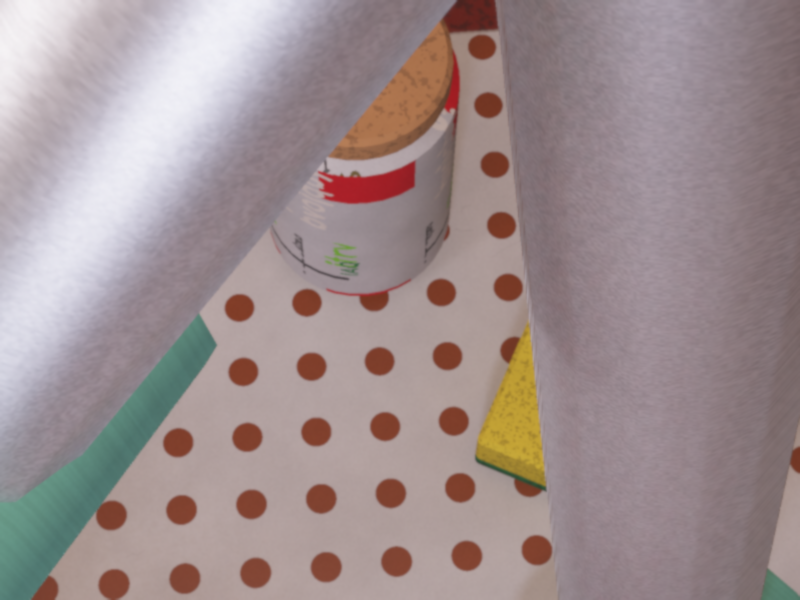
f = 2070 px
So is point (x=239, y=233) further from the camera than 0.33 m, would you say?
No
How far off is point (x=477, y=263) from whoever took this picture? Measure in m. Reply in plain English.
The camera sees point (x=477, y=263) at a depth of 0.831 m.
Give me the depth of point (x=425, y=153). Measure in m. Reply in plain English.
From the viewpoint of this photo, point (x=425, y=153) is 0.714 m away.
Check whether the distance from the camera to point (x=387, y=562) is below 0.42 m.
No
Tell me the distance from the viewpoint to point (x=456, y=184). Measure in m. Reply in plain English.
The distance from the camera to point (x=456, y=184) is 0.843 m.
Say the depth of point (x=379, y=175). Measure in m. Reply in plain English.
Point (x=379, y=175) sits 0.711 m from the camera.
